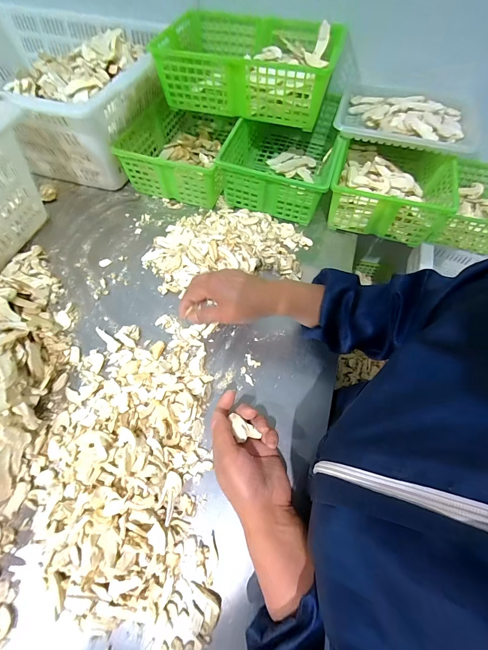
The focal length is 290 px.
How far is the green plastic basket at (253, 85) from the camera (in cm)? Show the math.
Endpoints: (150, 45), (334, 74)
Real size ≈ 38.9 cm
Apparent size = √((334 − 150)² + (74 − 45)²) = 186 px
Depth = focal length × real size ÷ apparent size = 290 × 38.9 ÷ 186 = 60.7 cm
